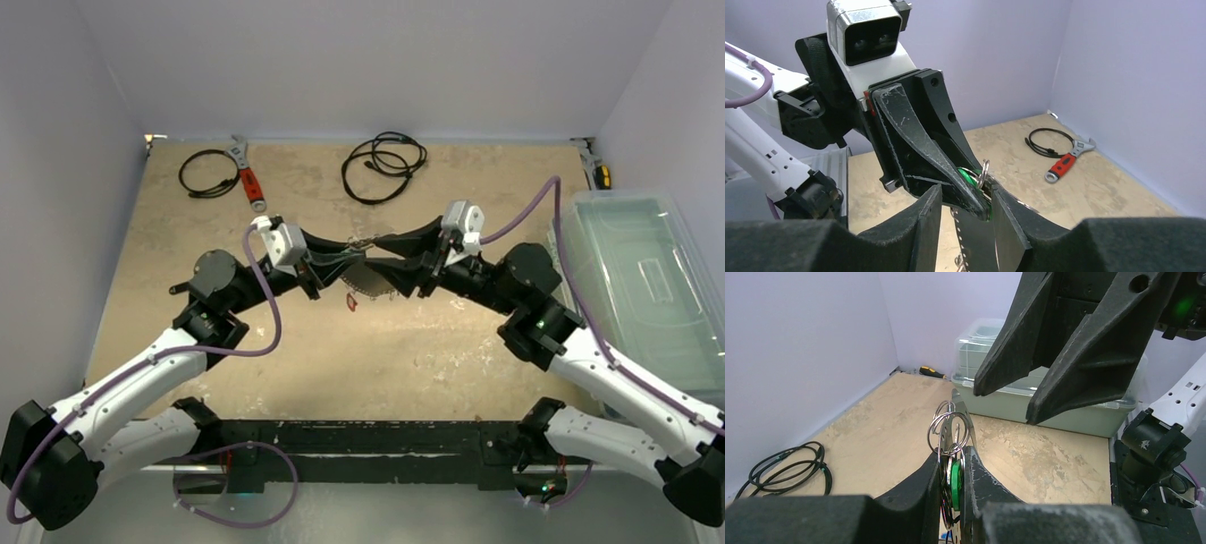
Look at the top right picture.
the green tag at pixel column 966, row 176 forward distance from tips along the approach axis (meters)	0.029
